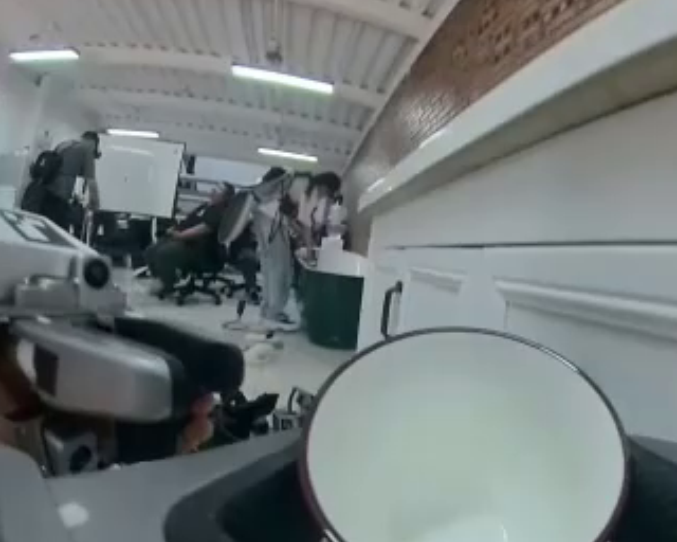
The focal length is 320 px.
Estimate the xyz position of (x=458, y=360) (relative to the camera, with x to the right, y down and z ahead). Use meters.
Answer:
(0.032, 0.025, 0.082)

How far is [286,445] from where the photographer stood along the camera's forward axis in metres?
0.074

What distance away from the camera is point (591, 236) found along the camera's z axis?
0.161 m

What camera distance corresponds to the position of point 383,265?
729mm

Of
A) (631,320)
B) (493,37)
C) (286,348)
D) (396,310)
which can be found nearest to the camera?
(631,320)

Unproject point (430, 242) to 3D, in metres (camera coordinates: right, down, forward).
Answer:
(0.134, -0.044, 0.464)

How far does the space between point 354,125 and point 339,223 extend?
1.571m

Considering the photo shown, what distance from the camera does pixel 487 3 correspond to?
127.4 cm

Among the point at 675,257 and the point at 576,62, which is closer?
the point at 675,257

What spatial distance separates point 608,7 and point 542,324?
3.361ft

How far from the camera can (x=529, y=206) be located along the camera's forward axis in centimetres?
23.2

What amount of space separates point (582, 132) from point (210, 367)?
0.278 meters

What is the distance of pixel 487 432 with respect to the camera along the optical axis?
0.069 metres

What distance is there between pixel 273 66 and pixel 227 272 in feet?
7.988

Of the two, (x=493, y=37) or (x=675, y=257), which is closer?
(x=675, y=257)

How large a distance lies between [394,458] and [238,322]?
2.739m

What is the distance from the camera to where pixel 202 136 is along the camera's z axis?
556.6cm

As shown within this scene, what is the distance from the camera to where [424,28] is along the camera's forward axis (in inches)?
94.18

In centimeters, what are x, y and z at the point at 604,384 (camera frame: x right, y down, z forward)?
(15.3, 7.0, 13.8)

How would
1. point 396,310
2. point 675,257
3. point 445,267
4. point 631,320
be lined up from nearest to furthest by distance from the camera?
point 675,257 → point 631,320 → point 445,267 → point 396,310

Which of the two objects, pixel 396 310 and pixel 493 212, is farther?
pixel 396 310

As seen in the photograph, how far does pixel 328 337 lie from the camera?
7.247 feet

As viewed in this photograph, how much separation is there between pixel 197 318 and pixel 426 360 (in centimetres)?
294.7
